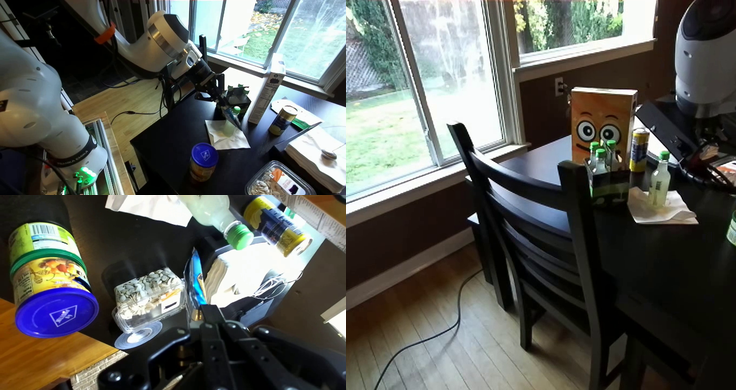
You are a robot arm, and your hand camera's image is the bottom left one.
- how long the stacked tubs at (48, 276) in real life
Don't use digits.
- fifteen centimetres
